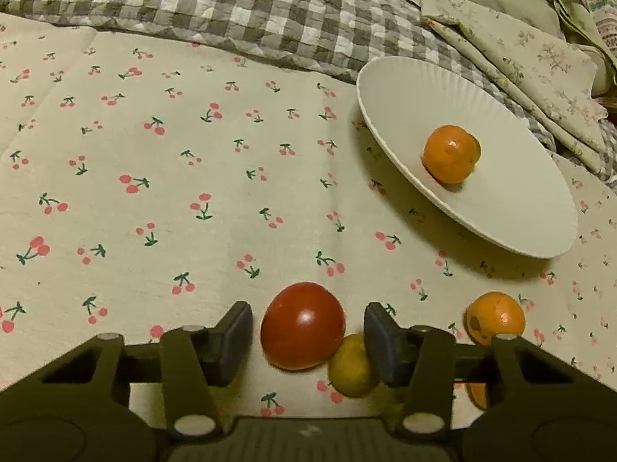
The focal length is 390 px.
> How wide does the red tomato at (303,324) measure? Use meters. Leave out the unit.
0.034
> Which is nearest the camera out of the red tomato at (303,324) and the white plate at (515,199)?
red tomato
